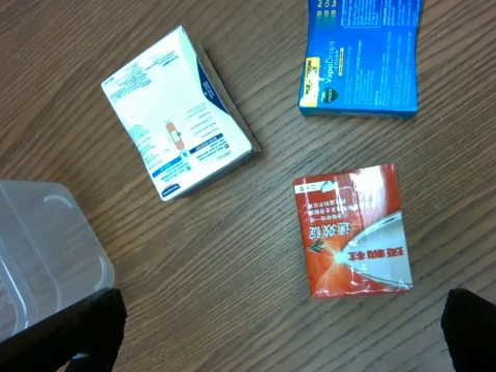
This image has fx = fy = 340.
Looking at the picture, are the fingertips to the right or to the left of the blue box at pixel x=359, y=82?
left
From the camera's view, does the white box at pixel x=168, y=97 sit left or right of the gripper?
left
